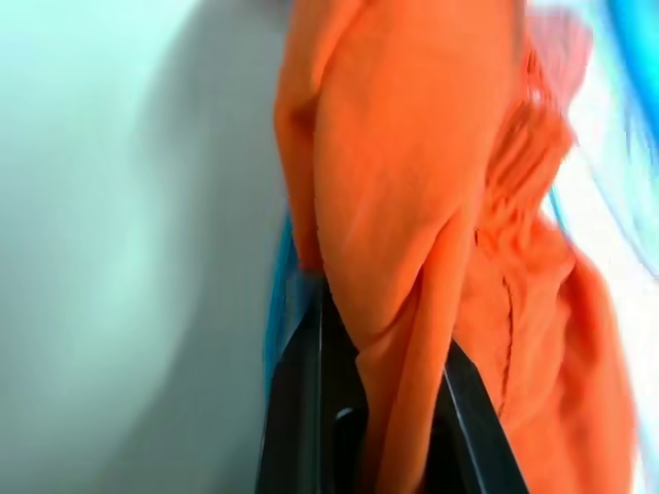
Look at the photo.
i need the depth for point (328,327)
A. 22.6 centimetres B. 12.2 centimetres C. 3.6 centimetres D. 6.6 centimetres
D. 6.6 centimetres
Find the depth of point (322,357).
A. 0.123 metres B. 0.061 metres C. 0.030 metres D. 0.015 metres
B. 0.061 metres
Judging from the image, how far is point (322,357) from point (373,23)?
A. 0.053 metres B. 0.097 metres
A. 0.053 metres
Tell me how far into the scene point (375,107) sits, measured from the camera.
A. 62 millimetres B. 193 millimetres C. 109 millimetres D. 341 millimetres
A. 62 millimetres
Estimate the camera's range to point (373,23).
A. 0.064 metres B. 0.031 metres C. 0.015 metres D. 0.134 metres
A. 0.064 metres
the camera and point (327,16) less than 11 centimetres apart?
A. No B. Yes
B. Yes
